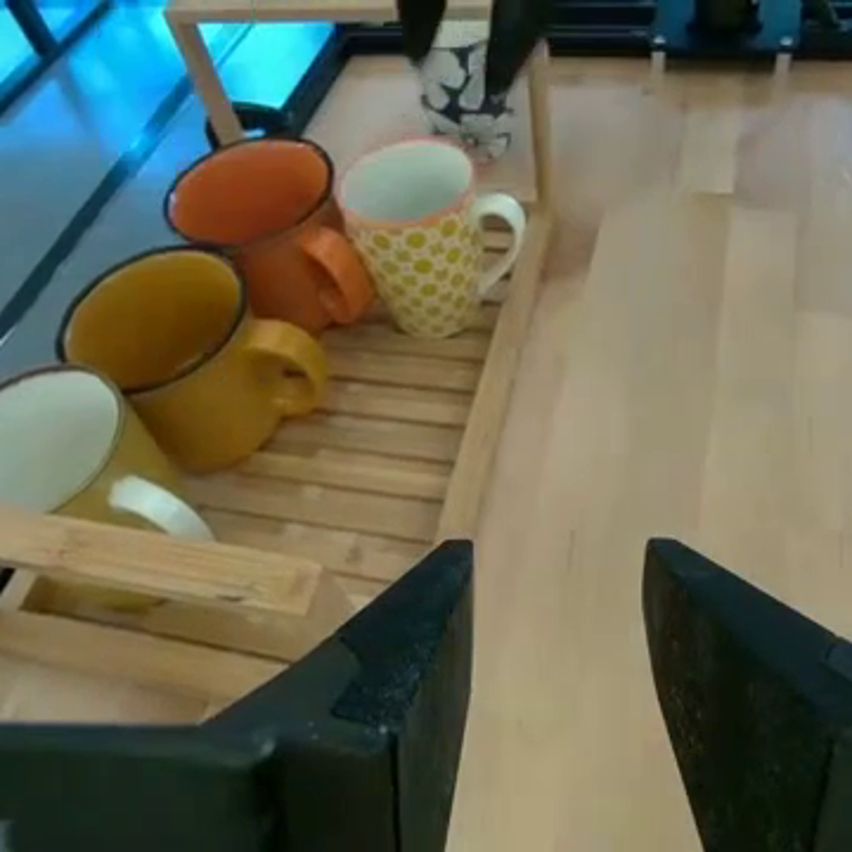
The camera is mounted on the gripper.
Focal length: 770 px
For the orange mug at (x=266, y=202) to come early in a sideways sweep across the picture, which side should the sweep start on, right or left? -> left
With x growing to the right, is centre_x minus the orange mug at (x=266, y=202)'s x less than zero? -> no
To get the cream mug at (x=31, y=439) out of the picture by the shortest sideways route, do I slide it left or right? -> left
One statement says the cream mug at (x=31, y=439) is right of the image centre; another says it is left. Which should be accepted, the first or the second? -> the second
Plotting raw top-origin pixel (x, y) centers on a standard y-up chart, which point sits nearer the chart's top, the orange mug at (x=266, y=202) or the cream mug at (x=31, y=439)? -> the cream mug
